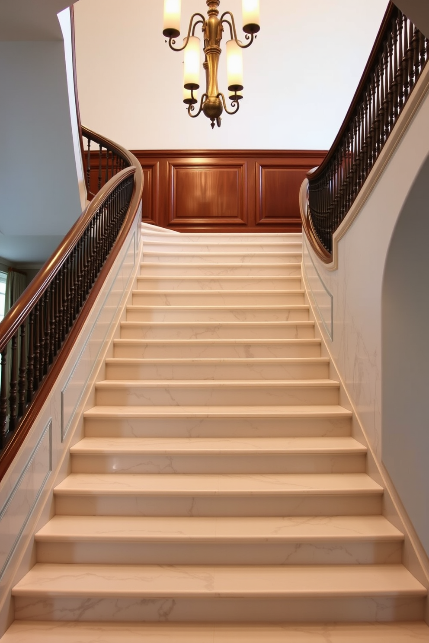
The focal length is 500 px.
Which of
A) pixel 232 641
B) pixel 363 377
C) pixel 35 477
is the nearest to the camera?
pixel 232 641

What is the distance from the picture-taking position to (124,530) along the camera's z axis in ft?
7.77

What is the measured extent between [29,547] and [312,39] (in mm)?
7393

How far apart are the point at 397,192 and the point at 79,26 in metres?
6.75

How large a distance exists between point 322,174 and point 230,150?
3249 millimetres

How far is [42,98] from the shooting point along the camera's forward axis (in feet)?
11.8

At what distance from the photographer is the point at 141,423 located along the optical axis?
10.0ft

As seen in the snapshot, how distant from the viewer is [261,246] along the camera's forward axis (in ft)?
18.0

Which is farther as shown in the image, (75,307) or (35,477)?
(75,307)

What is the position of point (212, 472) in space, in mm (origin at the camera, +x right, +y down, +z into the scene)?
(-11, 840, 2783)

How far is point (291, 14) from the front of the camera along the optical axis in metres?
7.23

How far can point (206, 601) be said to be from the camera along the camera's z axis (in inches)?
82.6

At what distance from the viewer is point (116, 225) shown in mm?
4270

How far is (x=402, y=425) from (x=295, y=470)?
649 mm

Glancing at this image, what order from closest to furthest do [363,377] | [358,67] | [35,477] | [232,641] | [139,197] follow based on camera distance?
[232,641]
[35,477]
[363,377]
[139,197]
[358,67]

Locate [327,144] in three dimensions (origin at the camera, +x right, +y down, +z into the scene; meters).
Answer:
(1.60, -2.51, 7.09)

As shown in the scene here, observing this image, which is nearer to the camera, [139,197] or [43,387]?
[43,387]

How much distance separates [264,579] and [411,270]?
1616mm

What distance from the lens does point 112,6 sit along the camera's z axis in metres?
7.32

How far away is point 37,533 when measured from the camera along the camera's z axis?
2.31 metres

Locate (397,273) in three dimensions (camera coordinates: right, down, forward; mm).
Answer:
(924, -243, 2525)

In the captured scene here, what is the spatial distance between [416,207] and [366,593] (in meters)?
1.70

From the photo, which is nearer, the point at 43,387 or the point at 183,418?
the point at 43,387
